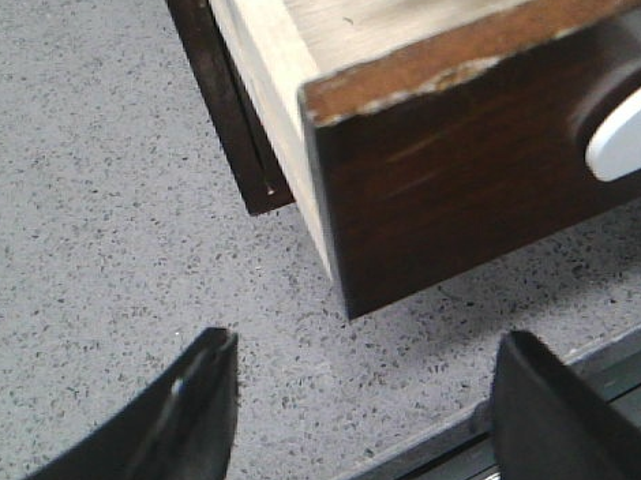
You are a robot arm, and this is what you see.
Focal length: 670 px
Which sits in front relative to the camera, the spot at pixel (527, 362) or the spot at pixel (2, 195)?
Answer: The spot at pixel (527, 362).
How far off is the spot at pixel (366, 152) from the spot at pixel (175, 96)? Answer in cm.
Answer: 28.4 cm.
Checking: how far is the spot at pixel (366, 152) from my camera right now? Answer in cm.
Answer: 10.7 cm.
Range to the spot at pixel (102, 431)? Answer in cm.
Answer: 8.3 cm.
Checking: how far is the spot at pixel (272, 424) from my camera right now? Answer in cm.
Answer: 27.2 cm.
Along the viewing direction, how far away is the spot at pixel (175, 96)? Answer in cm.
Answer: 36.9 cm.
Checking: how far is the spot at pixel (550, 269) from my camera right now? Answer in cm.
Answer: 28.9 cm.
